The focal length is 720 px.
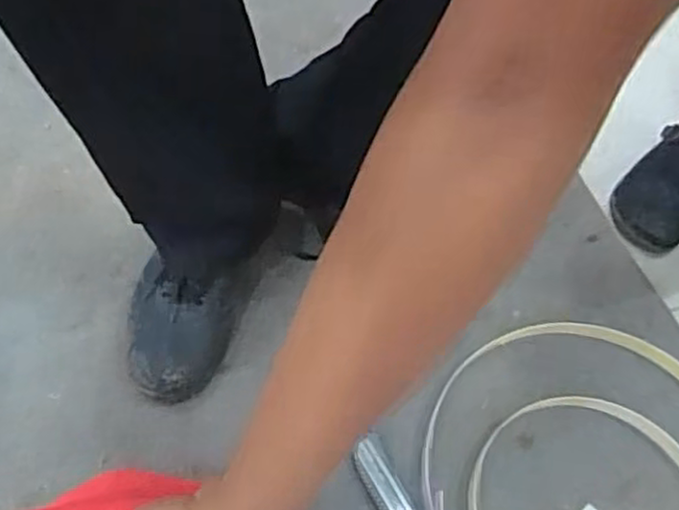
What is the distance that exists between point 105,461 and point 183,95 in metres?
0.352

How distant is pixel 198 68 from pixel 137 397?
337 millimetres

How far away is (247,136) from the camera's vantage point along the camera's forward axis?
2.140ft

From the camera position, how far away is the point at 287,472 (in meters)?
0.324

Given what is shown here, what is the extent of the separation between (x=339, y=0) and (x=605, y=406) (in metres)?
0.647

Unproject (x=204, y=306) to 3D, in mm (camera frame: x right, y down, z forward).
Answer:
(-139, 56, 721)

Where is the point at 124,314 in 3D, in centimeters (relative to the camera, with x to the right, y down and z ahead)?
(-23.9, 6.9, 77.4)

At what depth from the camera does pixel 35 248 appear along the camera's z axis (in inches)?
31.35

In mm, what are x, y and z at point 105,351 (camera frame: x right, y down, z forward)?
(-253, 105, 745)

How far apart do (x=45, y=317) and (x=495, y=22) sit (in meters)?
0.626

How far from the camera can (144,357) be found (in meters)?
0.688

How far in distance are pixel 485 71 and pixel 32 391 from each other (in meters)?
0.596

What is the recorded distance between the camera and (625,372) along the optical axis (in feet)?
2.642

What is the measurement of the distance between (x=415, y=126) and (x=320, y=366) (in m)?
0.111

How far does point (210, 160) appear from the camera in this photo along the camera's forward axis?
0.648 metres

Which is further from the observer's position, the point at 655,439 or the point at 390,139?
the point at 655,439

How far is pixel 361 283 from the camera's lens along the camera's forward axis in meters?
0.310

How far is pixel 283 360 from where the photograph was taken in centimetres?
34.8

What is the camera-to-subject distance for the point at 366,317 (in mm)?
305
